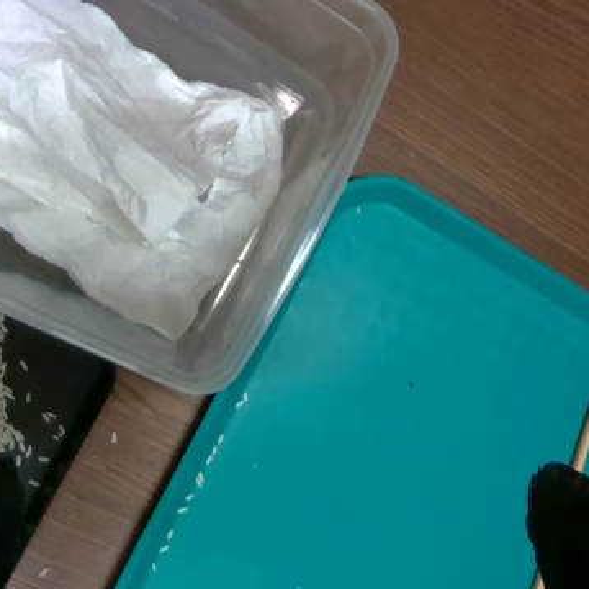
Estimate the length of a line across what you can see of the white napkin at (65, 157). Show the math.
Actual size: about 12.1 cm
Endpoints: (20, 242), (129, 41)
Size in the image = sqrt((129 - 20)^2 + (242 - 41)^2) = 229 px
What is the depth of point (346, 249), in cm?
33.7
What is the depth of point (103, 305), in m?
0.292
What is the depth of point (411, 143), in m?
0.345
